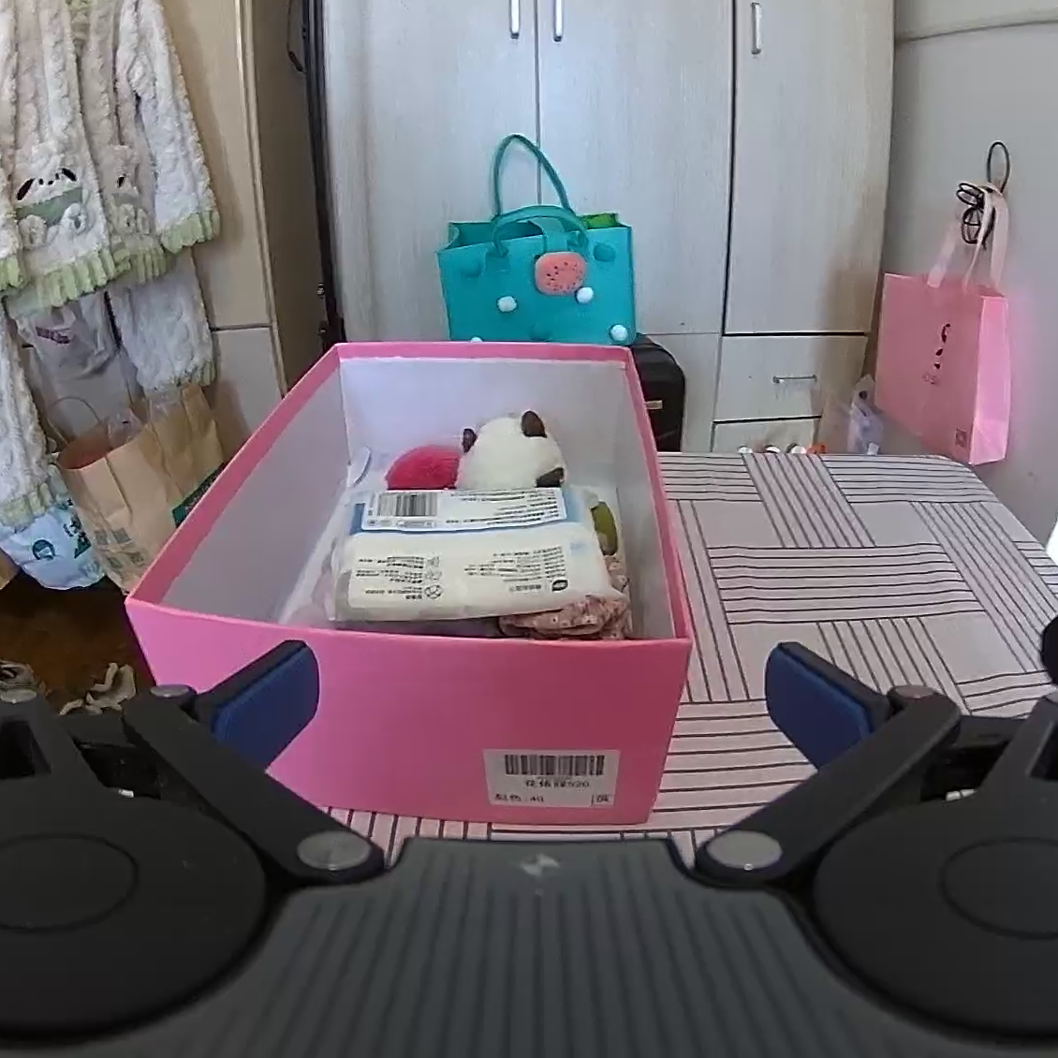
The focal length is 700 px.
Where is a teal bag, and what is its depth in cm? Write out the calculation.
Pixel: (543, 273)
Opposite edges: (449, 236), (631, 241)
Apparent size = √((631 - 449)² + (241 - 236)²) = 182 px
Physical size ≈ 28.4 cm
Depth = focal length × physical size / apparent size = 700 × 28.4 / 182 = 109.2 cm
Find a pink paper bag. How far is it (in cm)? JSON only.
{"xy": [944, 332], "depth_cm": 97.0}
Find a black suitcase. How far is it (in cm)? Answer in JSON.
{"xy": [663, 379], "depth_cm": 110.7}
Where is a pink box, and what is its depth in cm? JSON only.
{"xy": [414, 729], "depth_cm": 23.8}
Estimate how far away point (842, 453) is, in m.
1.35
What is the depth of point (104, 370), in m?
1.27
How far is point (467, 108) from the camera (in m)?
1.05
